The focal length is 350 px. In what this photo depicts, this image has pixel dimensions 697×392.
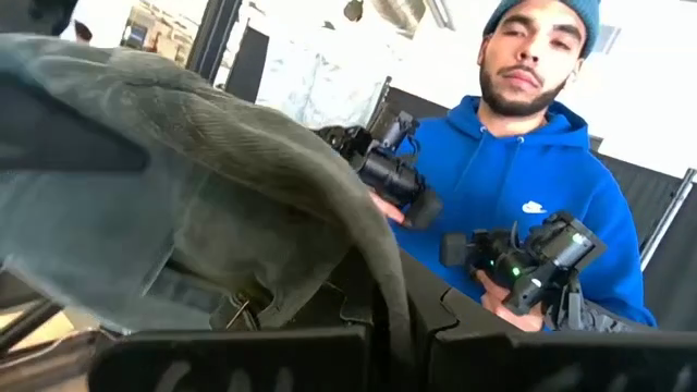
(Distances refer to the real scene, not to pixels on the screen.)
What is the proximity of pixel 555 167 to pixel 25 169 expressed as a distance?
81.9 cm

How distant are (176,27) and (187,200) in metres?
4.46

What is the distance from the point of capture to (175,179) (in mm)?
118

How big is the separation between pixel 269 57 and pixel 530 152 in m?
2.11

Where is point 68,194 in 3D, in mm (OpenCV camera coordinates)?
(-101, -2, 124)

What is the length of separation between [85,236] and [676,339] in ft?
0.52

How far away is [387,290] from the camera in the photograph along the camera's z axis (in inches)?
3.07

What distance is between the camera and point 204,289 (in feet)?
0.41

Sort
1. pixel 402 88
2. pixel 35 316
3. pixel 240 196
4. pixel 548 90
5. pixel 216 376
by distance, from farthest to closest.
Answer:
pixel 402 88
pixel 548 90
pixel 35 316
pixel 240 196
pixel 216 376

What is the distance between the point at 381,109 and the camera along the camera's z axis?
7.517 feet

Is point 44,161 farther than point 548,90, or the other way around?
point 548,90

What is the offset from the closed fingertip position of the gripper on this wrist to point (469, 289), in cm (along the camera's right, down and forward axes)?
(20.8, 14.6, 53.6)

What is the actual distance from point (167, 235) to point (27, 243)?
0.159 feet

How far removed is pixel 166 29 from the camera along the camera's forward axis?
377.5cm

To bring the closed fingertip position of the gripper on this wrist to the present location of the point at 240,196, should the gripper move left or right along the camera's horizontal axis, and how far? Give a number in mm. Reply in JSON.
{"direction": "left", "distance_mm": 46}

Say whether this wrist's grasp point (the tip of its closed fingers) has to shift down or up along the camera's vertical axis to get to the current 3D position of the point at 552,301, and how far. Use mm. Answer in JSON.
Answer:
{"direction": "down", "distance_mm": 124}

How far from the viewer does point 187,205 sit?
0.12 meters

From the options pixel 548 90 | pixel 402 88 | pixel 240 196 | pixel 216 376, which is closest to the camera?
pixel 216 376

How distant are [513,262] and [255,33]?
2.38 m

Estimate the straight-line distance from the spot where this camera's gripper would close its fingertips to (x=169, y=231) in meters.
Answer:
0.07

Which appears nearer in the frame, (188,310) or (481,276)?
(188,310)

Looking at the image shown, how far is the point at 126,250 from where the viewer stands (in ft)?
0.41

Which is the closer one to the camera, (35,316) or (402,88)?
(35,316)

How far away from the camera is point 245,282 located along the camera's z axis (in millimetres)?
119

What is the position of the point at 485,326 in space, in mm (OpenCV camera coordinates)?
(23, 22, 61)

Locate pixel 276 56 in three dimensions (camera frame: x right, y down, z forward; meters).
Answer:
(-0.516, -0.984, 2.415)

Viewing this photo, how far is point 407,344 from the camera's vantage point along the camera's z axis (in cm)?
7.1
